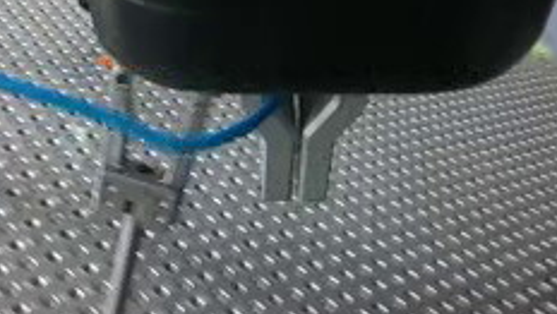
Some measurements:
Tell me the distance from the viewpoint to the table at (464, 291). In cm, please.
45.9 cm
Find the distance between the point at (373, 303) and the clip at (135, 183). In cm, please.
21.4 cm
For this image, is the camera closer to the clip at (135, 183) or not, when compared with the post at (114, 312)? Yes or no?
Yes
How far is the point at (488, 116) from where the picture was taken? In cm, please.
69.5 cm
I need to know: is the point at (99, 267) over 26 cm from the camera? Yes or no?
Yes
